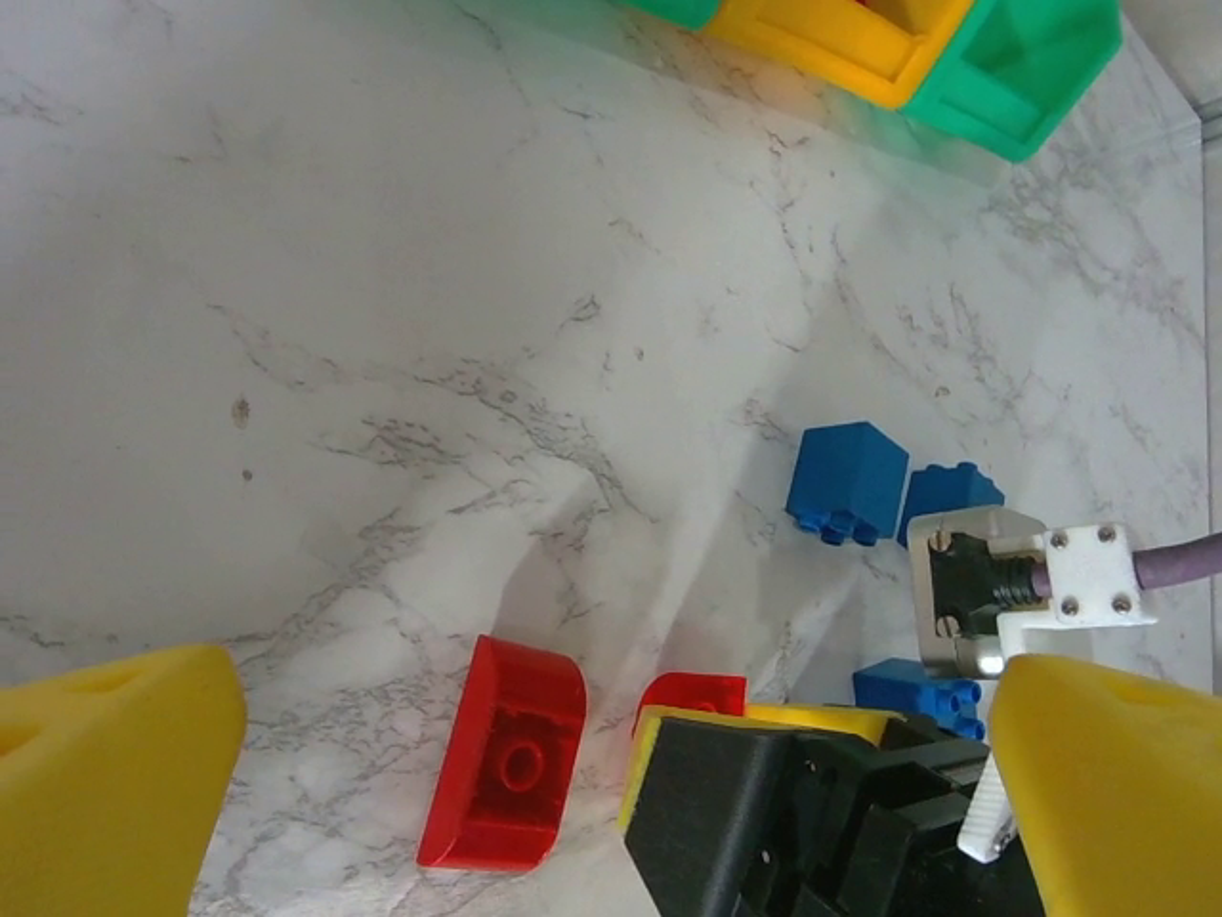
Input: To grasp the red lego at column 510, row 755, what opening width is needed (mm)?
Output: approximately 37 mm
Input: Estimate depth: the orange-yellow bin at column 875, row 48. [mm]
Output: approximately 306 mm
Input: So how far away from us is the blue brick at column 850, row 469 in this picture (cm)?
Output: approximately 29.2 cm
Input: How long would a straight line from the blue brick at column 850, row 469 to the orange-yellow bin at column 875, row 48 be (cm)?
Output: approximately 17.4 cm
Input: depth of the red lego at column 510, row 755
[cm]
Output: approximately 20.4 cm
